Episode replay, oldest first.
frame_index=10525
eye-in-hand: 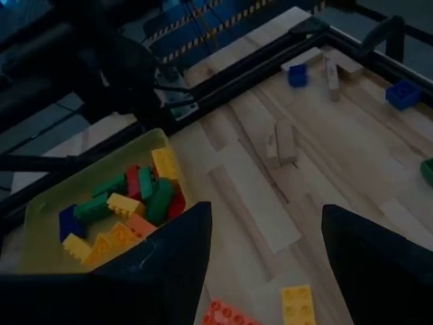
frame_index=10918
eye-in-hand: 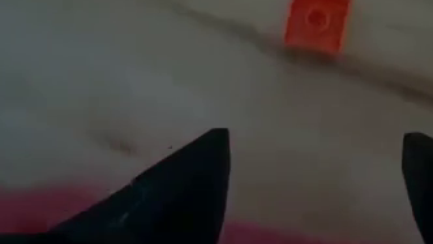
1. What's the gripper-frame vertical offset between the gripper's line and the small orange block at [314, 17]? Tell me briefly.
That's 0.003 metres up, gripper frame.
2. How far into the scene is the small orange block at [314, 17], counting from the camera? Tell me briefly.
Depth: 0.228 metres.
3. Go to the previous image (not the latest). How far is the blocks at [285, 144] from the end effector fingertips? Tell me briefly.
My estimate: 0.340 metres.
